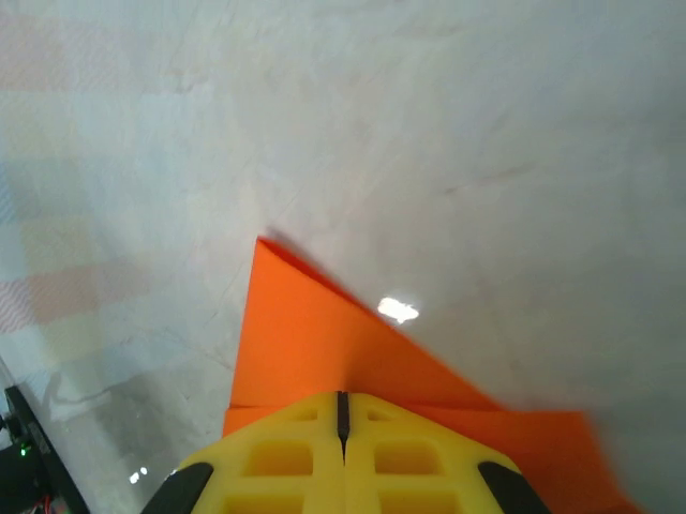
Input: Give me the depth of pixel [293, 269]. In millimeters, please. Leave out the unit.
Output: 95
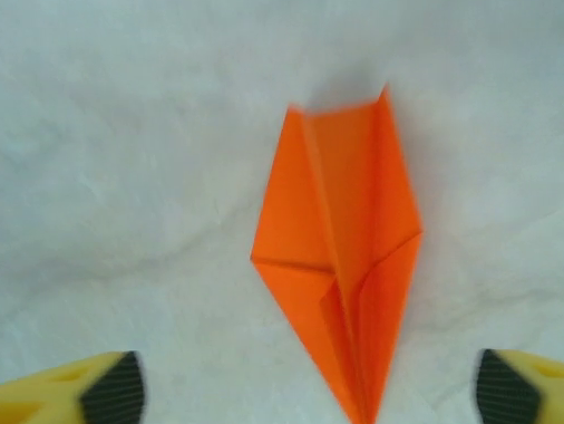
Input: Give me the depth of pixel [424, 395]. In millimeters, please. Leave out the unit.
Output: 253
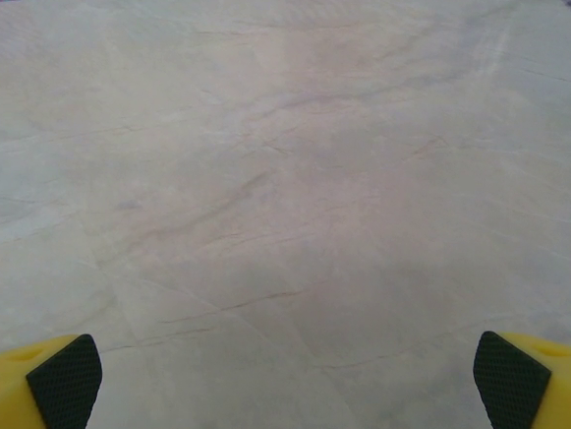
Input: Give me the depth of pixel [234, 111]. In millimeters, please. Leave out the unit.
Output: 238
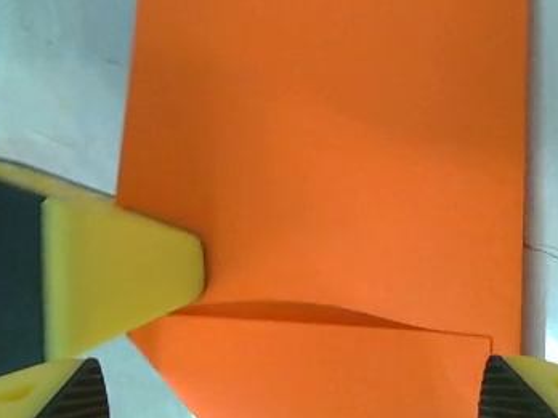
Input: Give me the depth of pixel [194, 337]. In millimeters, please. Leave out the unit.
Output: 159
